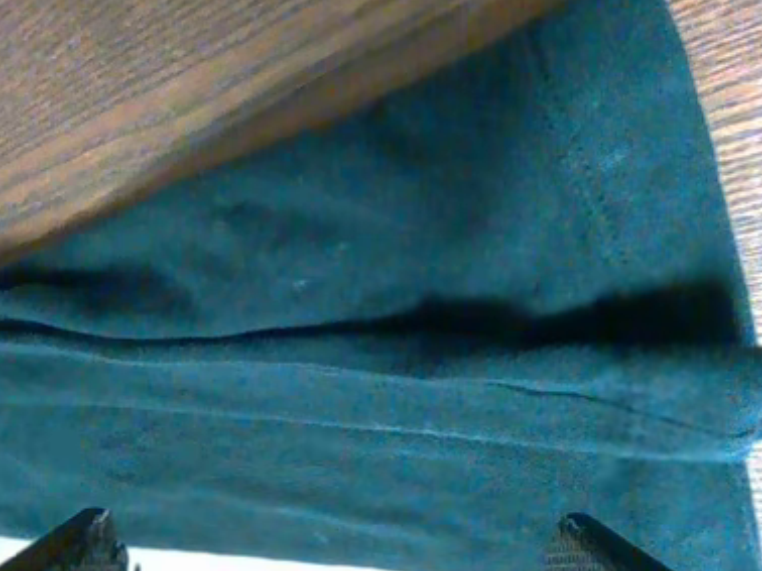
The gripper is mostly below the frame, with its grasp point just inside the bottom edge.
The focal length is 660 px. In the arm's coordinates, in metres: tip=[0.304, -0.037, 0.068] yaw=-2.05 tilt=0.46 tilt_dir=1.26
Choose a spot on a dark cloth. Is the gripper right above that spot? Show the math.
Dark cloth: pixel (386, 350)
Going straight down, the gripper lands at: (475, 311)
Error right in the picture ~ -0.020 m
Error up in the picture ~ -0.014 m
Picture right, in the arm's axes = (cos(yaw), sin(yaw)) = (cos(-2.05), sin(-2.05)) = (-0.461, -0.887)
Picture up, in the arm's axes = (-sin(yaw), cos(yaw)) = (0.887, -0.461)
Move = error right * picture right + error up * picture up = -0.020 * (-0.461, -0.887) + (-0.014) * (0.887, -0.461) = (-0.003, 0.024) m
New position = tip + move = (0.304, -0.037) + (-0.003, 0.024) = (0.301, -0.013) m
Length of the move = sqrt((-0.003)**2 + 0.024**2) = 0.024 m
Lined up (within 0.02 m)? 0.024 >= 0.02, so no
